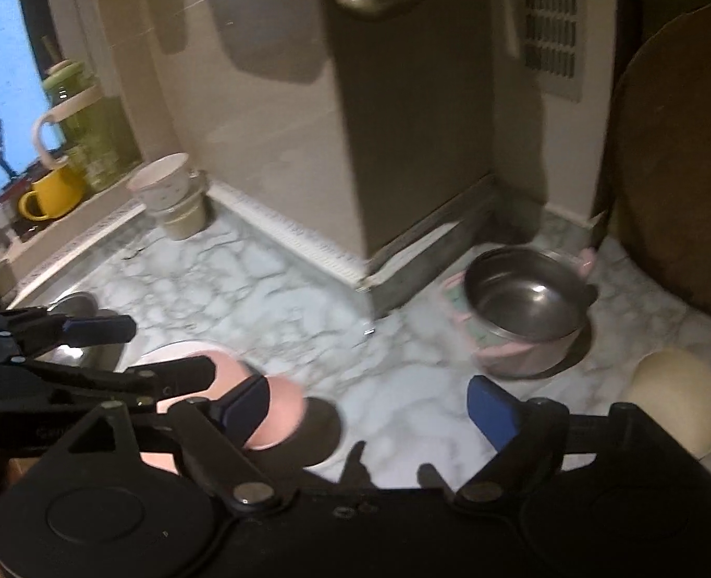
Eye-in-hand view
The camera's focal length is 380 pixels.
how much deeper in the frame is pixel (151, 191) than the cream bowl located at (675, 405)
(Unit: centimeters) Tell me briefly.
By about 27.4 centimeters.

Guess how far the green jug located at (86, 133) is from the lens. (Unit: centimeters) Answer in a sentence.
I'd say 52.4 centimeters.

What's the z-distance of the pink holder located at (524, 305) from the camera? (Unit: centimeters) Tell me briefly.
Approximately 36.6 centimeters.

Report the depth value at pixel (257, 47). (Unit: centimeters) Tell me briefly.
Depth: 30.6 centimeters.

pixel (189, 545) or pixel (626, 235) nearer to camera
Answer in a sentence.
Pretty sure it's pixel (189, 545).

which is nearer, pixel (574, 349) or pixel (474, 167)
Tell me briefly.
Pixel (574, 349).

Give me the depth of pixel (544, 425). (Unit: centimeters) Answer in a sentence.
The camera is 7.7 centimeters from pixel (544, 425).

